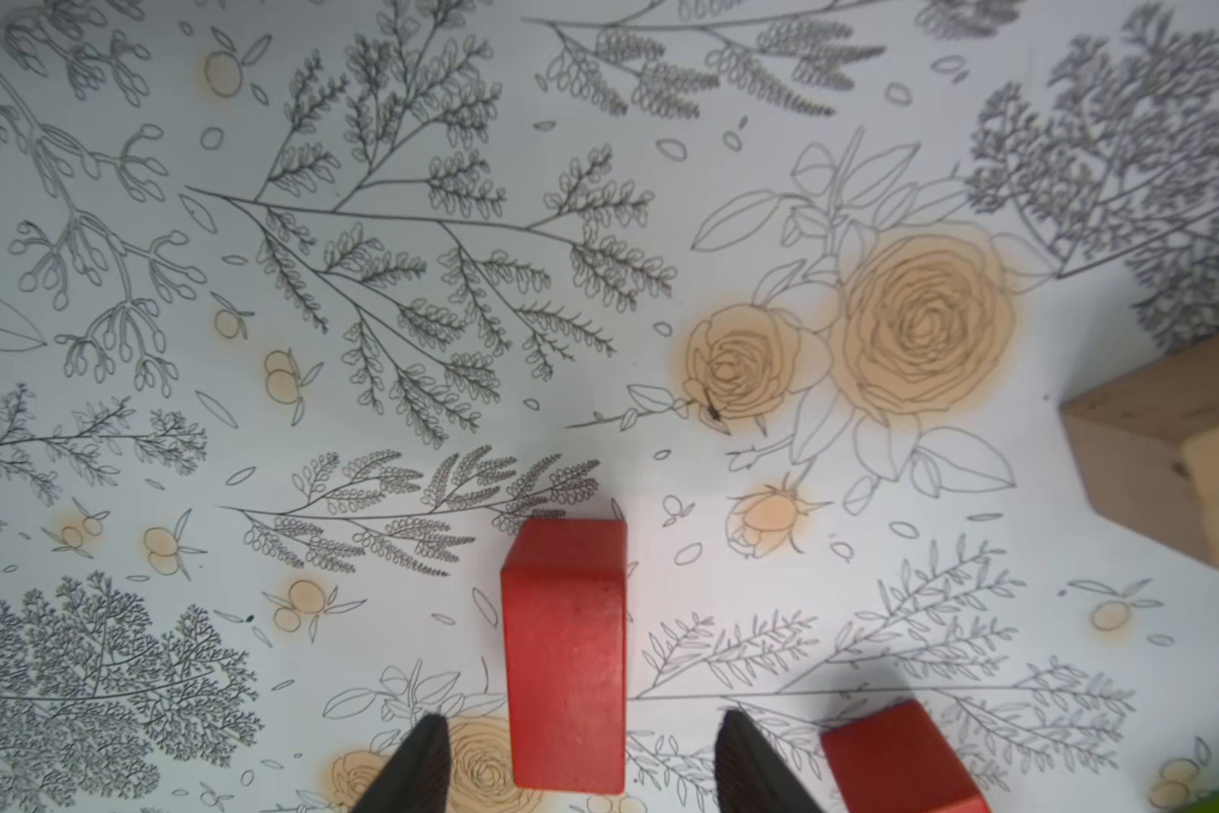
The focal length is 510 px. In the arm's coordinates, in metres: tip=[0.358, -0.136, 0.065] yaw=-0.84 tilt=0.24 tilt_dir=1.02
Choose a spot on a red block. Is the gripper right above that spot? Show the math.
Red block: at (564, 665)
Going straight down, the gripper lands at: (582, 656)
Offset right in the picture ≈ -0.004 m
Offset up in the picture ≈ -0.002 m
Picture right, in the arm's axes = (cos(yaw), sin(yaw)) = (cos(-0.84), sin(-0.84)) = (0.667, -0.745)
Picture up, in the arm's axes = (-sin(yaw), cos(yaw)) = (0.745, 0.667)
Move = offset right * picture right + offset up * picture up = -0.004 * (0.667, -0.745) + (-0.002) * (0.745, 0.667) = (-0.004, 0.002) m
Target = tip + move = (0.358, -0.136) + (-0.004, 0.002) = (0.354, -0.134) m
Length of the move = sqrt((-0.004)^2 + 0.002^2) = 0.004 m
Lined up (within 0.02 m)? 0.004 < 0.02, so yes
